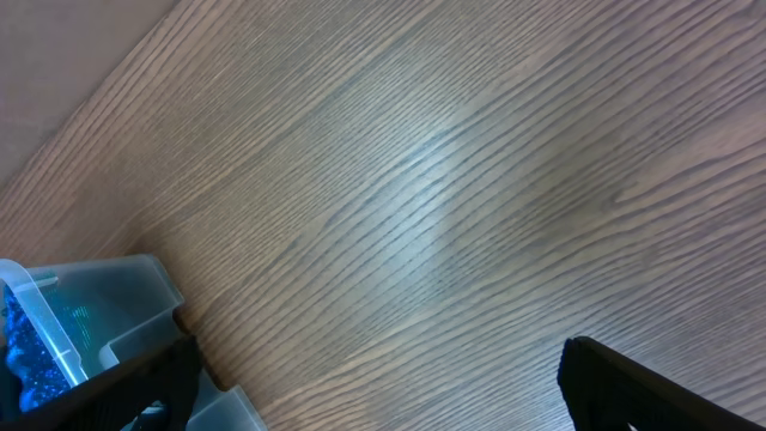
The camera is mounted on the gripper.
fingers to the sparkly cloth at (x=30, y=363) how far 35.5 centimeters
How far off are the gripper fingertips from the container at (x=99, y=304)? 34.0 centimeters
